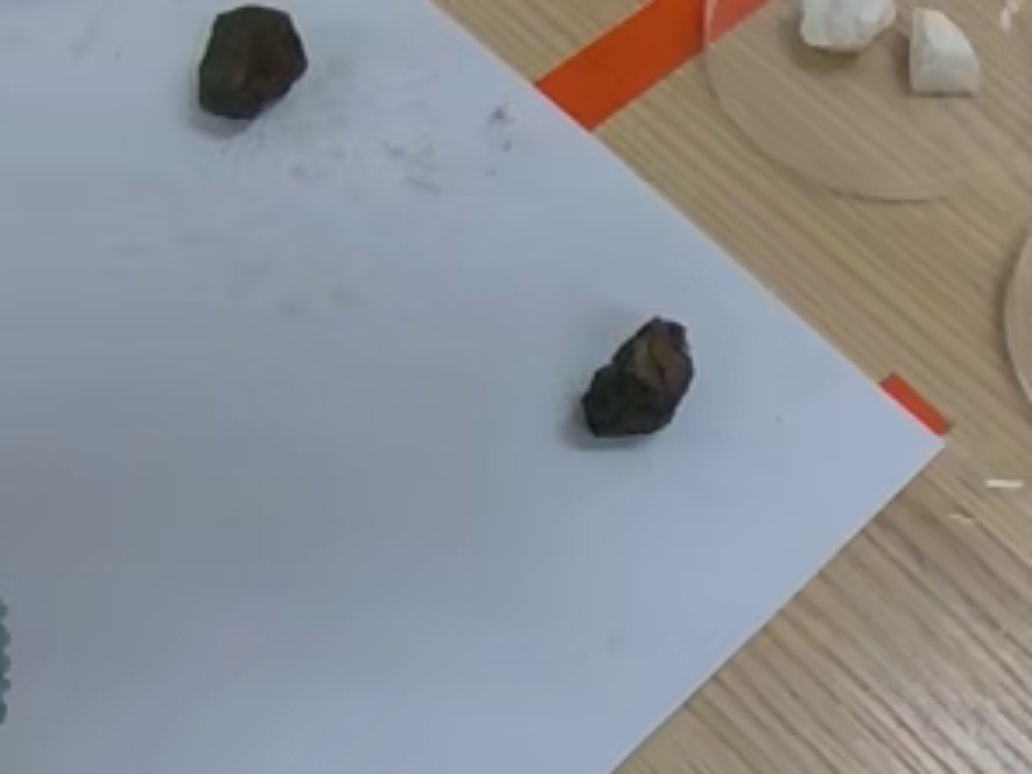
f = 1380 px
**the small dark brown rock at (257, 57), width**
2.4 centimeters

